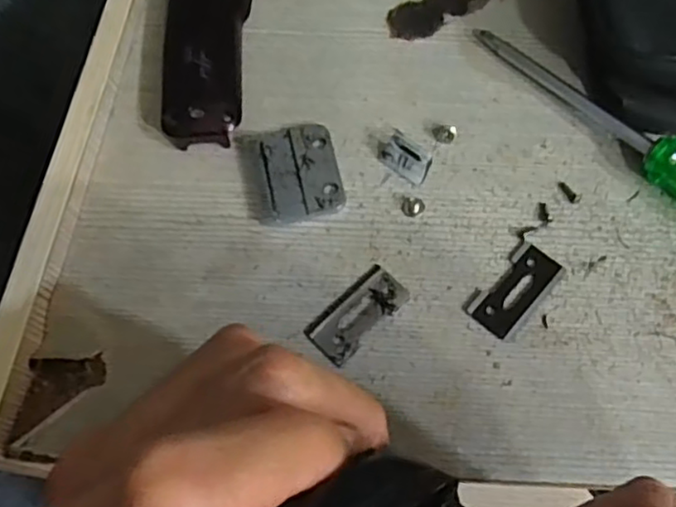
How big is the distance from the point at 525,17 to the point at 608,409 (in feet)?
0.63

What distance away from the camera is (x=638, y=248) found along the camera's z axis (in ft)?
0.83

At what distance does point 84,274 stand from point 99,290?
0.01 meters

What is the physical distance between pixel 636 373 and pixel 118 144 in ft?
0.80

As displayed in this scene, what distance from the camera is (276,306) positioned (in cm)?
26.6

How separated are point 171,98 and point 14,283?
97mm

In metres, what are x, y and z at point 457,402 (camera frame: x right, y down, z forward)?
(0.045, 0.056, 0.240)

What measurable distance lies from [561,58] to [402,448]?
0.19 metres

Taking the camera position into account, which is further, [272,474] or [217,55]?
[217,55]

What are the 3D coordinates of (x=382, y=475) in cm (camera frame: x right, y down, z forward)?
(0.9, 4.4, 13.1)

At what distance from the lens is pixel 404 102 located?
0.30 m

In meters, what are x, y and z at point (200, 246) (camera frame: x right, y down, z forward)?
(-0.057, -0.003, 0.282)

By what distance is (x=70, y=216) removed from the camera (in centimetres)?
28.9

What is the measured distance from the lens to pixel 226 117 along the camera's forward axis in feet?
0.96

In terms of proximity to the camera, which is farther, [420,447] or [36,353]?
[36,353]

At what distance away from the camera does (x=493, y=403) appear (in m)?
0.24

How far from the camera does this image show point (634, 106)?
0.27 m

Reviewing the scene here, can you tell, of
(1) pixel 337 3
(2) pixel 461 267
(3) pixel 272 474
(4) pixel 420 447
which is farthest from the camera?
(1) pixel 337 3

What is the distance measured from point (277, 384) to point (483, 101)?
0.633 ft

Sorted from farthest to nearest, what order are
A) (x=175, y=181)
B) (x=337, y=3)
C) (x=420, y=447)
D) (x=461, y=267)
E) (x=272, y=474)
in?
(x=337, y=3) → (x=175, y=181) → (x=461, y=267) → (x=420, y=447) → (x=272, y=474)

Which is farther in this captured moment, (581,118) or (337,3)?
(337,3)

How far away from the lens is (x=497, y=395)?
0.784ft

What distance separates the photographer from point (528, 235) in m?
0.26
